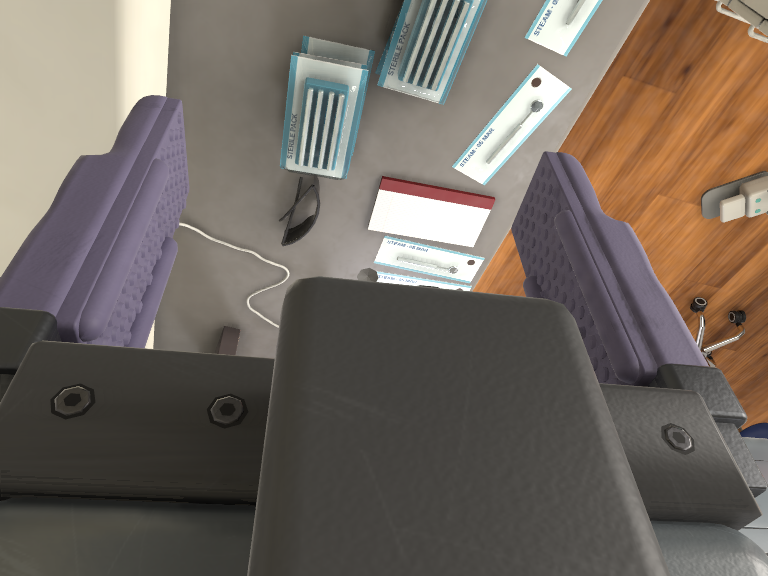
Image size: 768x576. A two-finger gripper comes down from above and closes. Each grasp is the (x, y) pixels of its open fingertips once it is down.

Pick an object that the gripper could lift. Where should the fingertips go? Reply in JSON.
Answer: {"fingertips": [[283, 200], [321, 215]]}

